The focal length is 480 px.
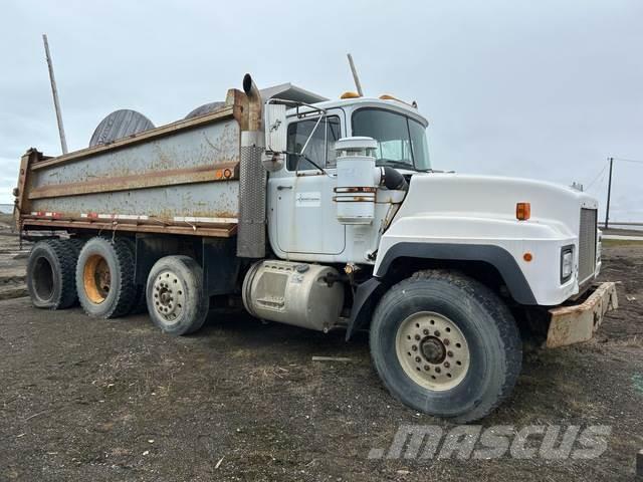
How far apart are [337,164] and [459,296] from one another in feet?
5.12

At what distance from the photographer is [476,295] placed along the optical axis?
11.2 feet

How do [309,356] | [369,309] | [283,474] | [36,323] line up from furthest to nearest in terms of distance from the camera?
[36,323], [309,356], [369,309], [283,474]

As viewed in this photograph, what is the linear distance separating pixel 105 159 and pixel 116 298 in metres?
2.02

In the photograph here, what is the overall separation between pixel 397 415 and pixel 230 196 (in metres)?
2.84

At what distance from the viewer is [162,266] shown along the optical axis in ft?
19.2

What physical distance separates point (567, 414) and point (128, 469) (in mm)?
3102

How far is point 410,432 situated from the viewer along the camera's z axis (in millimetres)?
3309

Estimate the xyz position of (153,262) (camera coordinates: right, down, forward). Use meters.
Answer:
(-2.27, 0.29, 6.46)

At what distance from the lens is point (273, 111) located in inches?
166

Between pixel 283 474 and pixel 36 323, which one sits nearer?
pixel 283 474

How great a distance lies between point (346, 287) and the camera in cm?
473

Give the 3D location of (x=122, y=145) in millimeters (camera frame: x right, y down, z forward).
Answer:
(-2718, -1308, 6520)

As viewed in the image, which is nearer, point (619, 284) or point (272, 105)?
point (272, 105)

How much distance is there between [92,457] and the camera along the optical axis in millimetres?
3014

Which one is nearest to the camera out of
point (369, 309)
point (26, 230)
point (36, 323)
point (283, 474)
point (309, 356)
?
point (283, 474)

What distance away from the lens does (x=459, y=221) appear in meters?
3.50

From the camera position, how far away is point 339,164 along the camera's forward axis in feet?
13.3

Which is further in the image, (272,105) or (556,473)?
(272,105)

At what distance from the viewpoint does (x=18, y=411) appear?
3699 millimetres

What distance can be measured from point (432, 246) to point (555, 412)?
1581 millimetres

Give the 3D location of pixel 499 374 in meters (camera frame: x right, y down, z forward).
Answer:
(1.21, 0.90, 3.24)

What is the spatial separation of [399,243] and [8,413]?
3266 millimetres
